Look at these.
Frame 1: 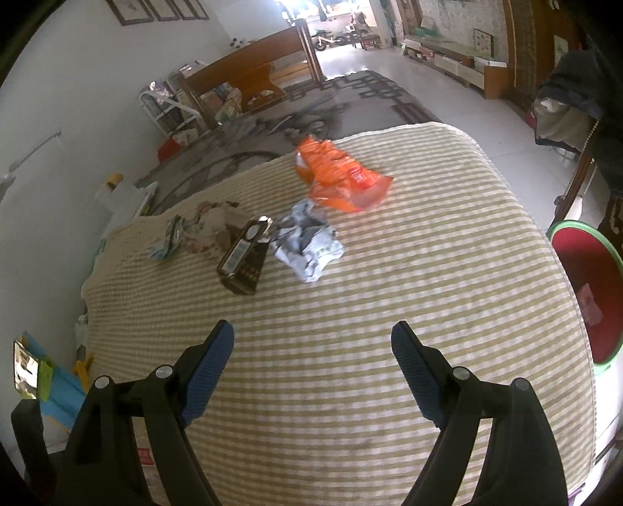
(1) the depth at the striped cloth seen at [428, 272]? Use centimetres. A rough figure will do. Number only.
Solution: 19
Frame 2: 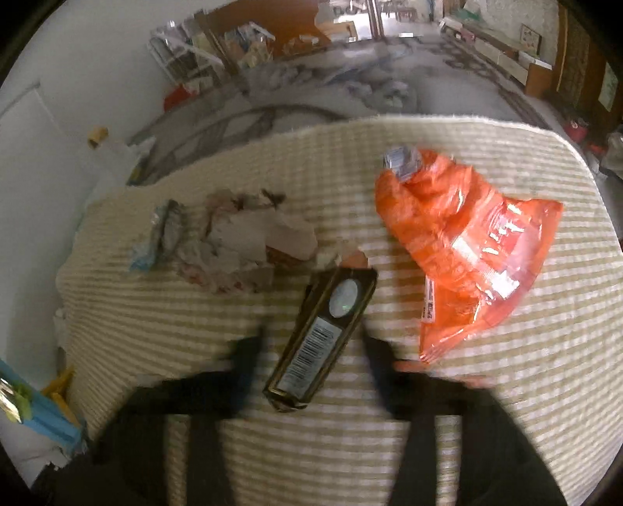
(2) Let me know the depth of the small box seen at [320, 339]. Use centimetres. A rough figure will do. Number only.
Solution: 9
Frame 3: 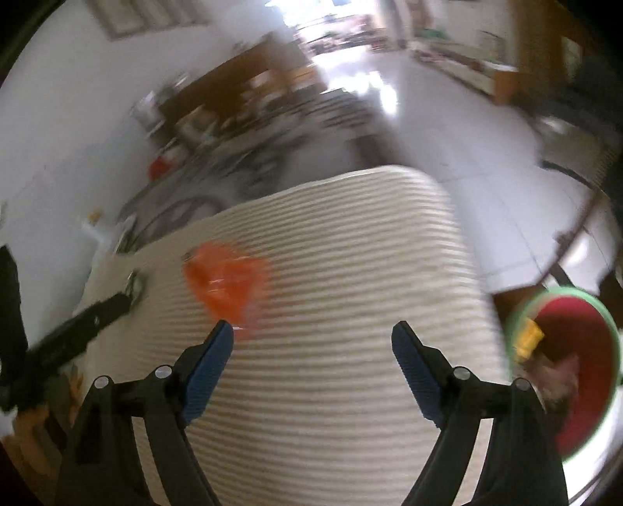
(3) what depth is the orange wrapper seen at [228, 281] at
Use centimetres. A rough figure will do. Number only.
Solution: 21
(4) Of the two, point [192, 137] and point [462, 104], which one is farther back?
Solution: point [462, 104]
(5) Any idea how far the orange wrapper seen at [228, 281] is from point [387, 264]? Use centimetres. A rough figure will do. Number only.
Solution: 15
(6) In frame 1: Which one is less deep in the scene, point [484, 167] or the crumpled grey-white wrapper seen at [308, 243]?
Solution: crumpled grey-white wrapper seen at [308, 243]
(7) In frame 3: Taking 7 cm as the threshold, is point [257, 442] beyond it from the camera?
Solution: Yes
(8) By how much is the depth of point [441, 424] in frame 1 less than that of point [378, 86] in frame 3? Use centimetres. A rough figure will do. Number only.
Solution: 199
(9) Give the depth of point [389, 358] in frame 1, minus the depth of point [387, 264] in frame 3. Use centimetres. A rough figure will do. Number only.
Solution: -4
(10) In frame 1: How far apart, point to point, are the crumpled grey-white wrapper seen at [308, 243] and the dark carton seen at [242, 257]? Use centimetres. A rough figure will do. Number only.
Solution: 7
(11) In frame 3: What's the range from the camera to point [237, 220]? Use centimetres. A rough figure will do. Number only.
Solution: 32
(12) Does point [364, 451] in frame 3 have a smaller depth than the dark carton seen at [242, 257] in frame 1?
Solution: Yes
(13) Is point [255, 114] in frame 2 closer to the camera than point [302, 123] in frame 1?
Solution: Yes
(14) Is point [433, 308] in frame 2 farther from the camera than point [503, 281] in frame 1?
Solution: No
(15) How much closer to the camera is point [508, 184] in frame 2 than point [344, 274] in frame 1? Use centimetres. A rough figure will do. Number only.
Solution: 8
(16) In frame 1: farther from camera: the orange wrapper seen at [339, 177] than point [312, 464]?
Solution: Yes
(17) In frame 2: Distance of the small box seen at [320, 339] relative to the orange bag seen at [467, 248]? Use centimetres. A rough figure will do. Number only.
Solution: 8
